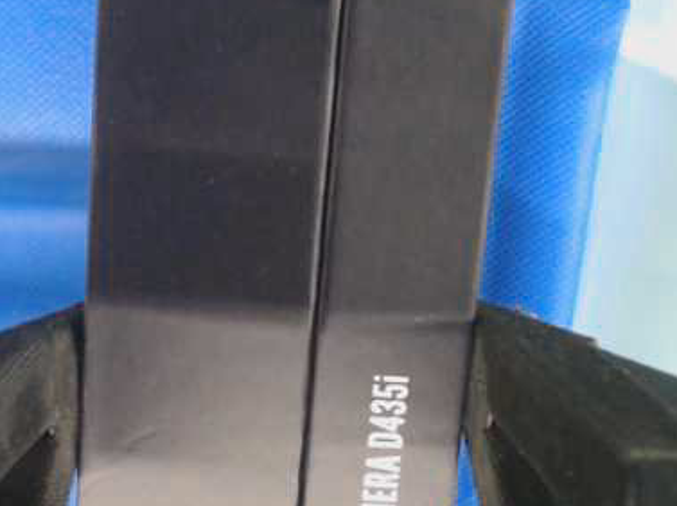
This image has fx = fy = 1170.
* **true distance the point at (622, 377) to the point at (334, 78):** 5.0 centimetres
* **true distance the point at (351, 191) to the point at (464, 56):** 2.1 centimetres
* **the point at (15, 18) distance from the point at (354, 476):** 13.2 centimetres
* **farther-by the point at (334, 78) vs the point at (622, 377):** 2.2 centimetres
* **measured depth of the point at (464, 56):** 14.0 centimetres
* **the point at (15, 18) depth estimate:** 23.5 centimetres
